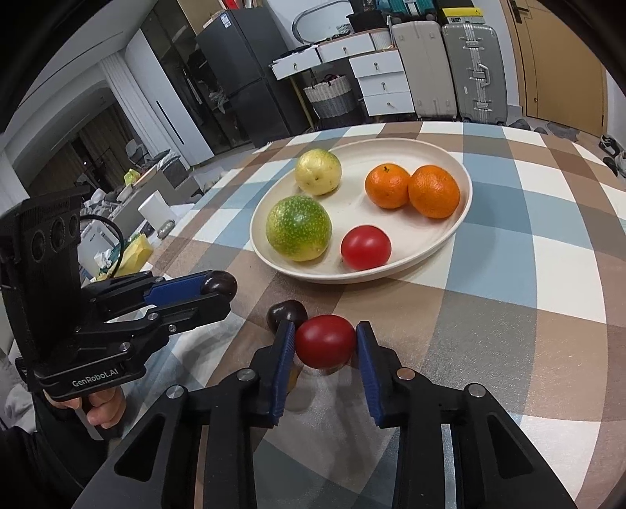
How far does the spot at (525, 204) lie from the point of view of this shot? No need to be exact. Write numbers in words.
fifteen centimetres
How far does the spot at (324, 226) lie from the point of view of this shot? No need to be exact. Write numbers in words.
seventeen centimetres
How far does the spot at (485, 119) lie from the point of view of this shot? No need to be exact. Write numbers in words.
one hundred nineteen centimetres
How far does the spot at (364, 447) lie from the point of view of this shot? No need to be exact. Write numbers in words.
nine centimetres
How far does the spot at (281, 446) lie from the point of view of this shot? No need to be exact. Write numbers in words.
eleven centimetres
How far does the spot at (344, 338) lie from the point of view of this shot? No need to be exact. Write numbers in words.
eleven centimetres
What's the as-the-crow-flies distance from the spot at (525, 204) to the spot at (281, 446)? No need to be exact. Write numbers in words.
twenty-five centimetres
